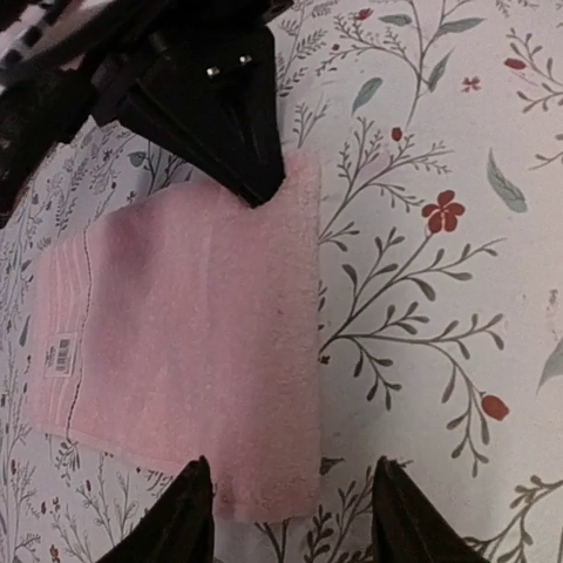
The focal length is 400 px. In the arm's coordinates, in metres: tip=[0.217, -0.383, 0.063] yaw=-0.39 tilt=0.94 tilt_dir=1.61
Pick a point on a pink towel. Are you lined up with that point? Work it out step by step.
Pink towel: pixel (175, 313)
Going straight down, the gripper lands at: (367, 460)
Offset right in the image ≈ -0.097 m
Offset up in the image ≈ 0.070 m
Image right, in the arm's axes = (cos(yaw), sin(yaw)) = (cos(-0.39), sin(-0.39)) = (0.925, -0.380)
Image up, in the arm's axes = (-sin(yaw), cos(yaw)) = (0.380, 0.925)
Move = offset right × image right + offset up × image up = -0.097 × (0.925, -0.380) + 0.070 × (0.380, 0.925) = (-0.063, 0.102) m
Goal = tip + move = (0.217, -0.383) + (-0.063, 0.102) = (0.154, -0.281) m
Distance to move = √((-0.063)² + 0.102²) = 0.120 m
Lined up (within 0.02 m)? 0.120 ≥ 0.02, so no
